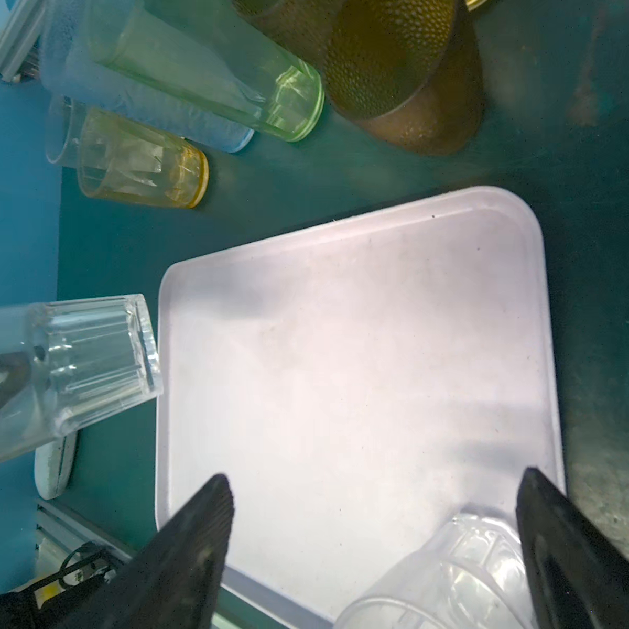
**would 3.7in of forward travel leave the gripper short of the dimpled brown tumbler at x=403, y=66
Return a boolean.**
true

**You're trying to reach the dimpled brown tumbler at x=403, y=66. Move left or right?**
right

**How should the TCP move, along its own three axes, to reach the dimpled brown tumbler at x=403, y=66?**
right: 1.0in, up: 4.1in and forward: 7.2in

